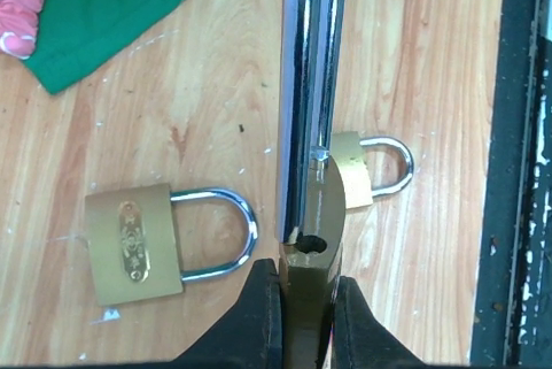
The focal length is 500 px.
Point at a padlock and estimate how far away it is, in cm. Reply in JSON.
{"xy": [137, 271], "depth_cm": 28.8}
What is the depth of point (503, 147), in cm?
33.6
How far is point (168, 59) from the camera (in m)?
0.322
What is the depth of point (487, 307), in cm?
32.2
